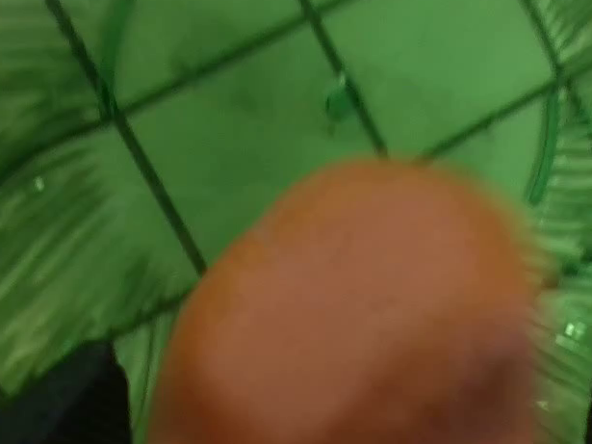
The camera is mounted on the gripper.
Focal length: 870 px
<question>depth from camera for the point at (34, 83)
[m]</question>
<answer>0.178 m.</answer>
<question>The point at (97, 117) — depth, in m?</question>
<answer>0.180 m.</answer>
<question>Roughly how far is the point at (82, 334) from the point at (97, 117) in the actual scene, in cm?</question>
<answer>4.4 cm.</answer>
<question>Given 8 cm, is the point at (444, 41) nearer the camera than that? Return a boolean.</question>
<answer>False</answer>
